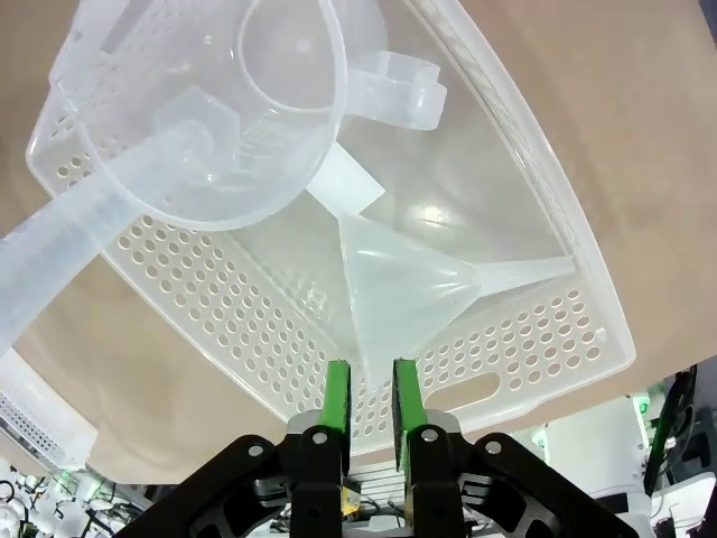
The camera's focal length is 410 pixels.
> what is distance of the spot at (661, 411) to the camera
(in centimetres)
41.3cm.
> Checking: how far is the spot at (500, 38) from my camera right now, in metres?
0.171m.
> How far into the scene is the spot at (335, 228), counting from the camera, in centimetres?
25.4cm.
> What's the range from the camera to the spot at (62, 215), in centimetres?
13.4cm.
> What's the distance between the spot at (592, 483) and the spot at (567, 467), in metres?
0.045m.
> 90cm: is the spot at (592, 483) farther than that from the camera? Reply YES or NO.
NO.
